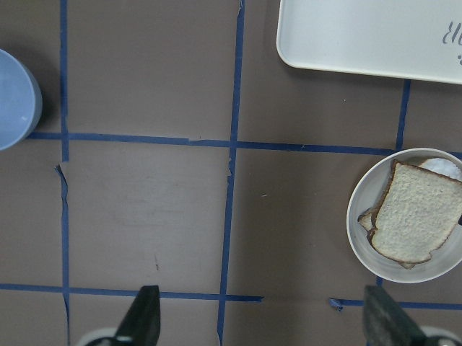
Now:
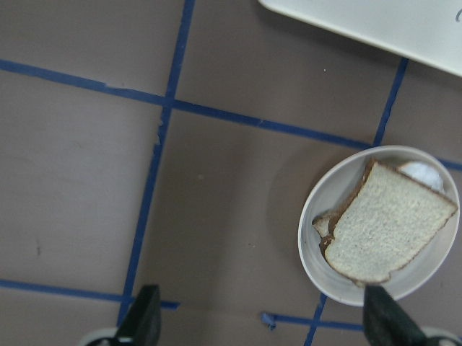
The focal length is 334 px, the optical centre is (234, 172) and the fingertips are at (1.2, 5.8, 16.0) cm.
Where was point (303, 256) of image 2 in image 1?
[355, 248]
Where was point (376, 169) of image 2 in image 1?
[399, 168]
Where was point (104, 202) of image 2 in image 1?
[198, 223]
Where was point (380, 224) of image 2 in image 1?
[413, 213]
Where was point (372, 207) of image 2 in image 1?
[402, 200]
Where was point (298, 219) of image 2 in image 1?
[345, 219]
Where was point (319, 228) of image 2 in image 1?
[364, 223]
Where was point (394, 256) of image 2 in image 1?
[431, 238]
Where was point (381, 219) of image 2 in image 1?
[412, 208]
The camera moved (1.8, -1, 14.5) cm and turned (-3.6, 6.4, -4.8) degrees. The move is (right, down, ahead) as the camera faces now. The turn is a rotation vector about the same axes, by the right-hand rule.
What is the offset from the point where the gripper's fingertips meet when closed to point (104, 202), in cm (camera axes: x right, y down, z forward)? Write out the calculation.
In image 1: (198, 223)
Lens distortion: small
With the camera's turn undone = (198, 223) rotated by (3.6, -6.4, 4.8) degrees = (157, 198)
Parallax in x = 157 − 104 = 53 px
Pixels from centre = 157 − 234 = -77 px
Depth = (focal length × move right − pixels from centre × move ahead) ÷ parallax = (334 × 1.8 − (-77) × 14.5) ÷ 53 = (601.2 − (-1116.5)) ÷ 53 = 1717.7 ÷ 53 = 32.4 cm
Right of the camera = (x − centre x) × depth ÷ focal length = (104 − 234) × 32.4 ÷ 334 = -12.6 cm
Down from the camera = (y − centre y) × depth ÷ focal length = (202 − 172) × 32.4 ÷ 334 = 2.9 cm
From the fingertips = (right, down, depth) − fingertips = (-12.6, 2.9, 32.4) − (1.2, 5.8, 16.0) = (-13.8, -2.9, 16.4) cm
Would closing now pinch that exact spot? no
